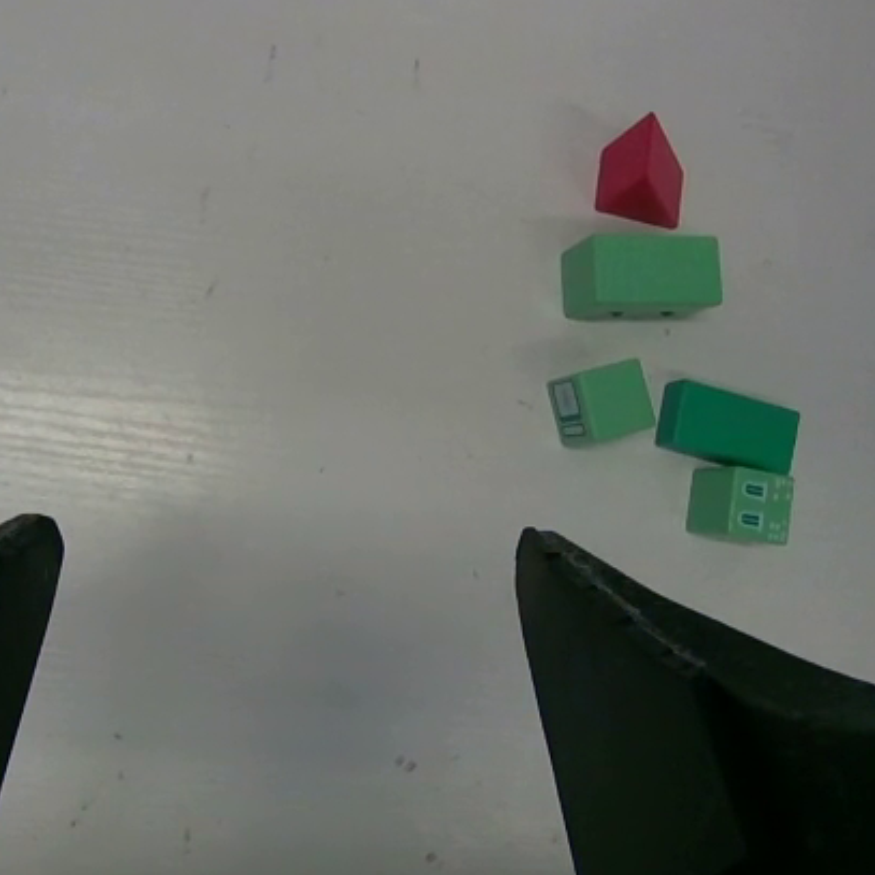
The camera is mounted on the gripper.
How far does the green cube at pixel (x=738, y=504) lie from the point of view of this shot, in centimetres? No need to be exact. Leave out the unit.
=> 35
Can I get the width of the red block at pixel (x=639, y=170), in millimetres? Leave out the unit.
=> 37
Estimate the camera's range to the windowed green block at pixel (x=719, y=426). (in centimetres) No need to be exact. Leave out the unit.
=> 37
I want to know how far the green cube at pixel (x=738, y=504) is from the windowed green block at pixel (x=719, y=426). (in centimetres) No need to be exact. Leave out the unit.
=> 4
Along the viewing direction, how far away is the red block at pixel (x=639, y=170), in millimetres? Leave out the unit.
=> 350
